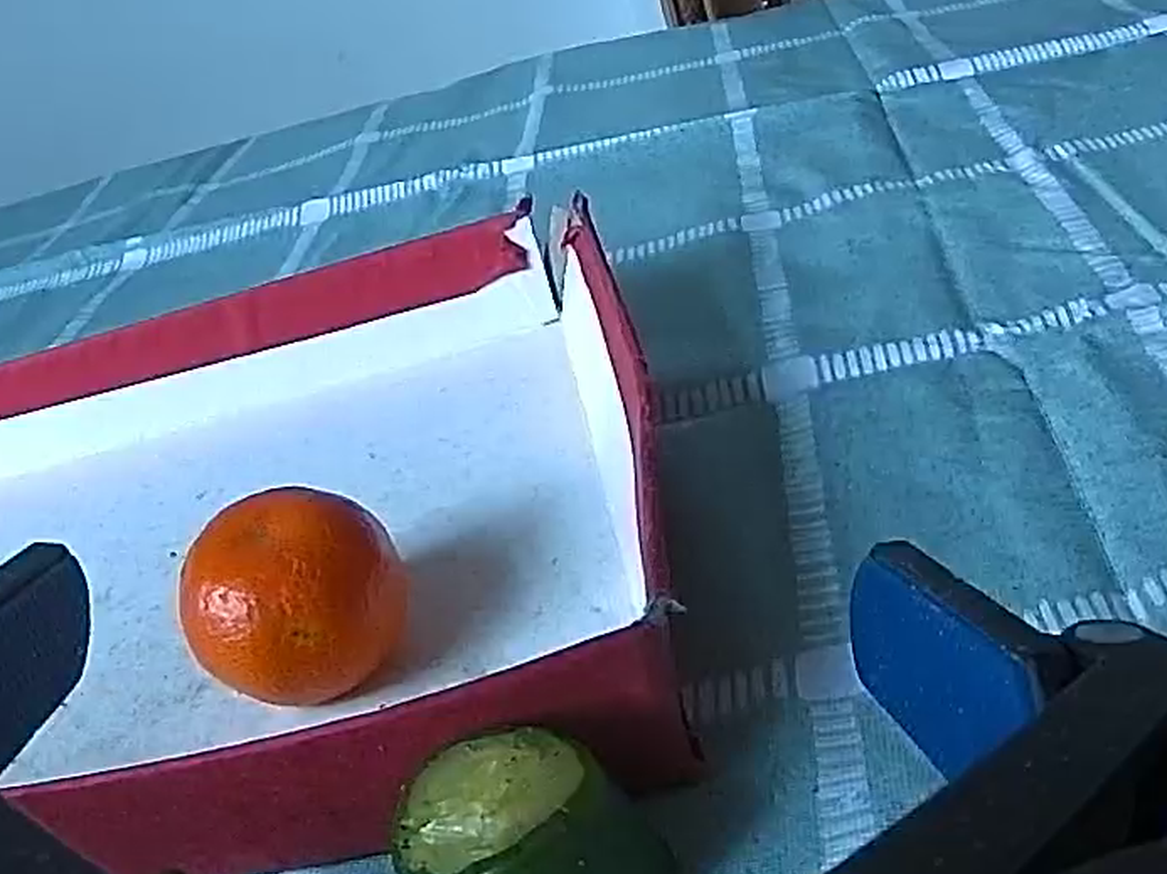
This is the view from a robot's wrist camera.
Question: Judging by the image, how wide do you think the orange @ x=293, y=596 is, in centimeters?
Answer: 4.2

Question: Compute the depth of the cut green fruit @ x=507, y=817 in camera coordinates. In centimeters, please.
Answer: 15.4

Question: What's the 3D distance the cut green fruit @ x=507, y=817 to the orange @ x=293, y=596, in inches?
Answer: 2.9

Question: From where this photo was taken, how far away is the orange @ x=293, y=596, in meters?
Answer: 0.216

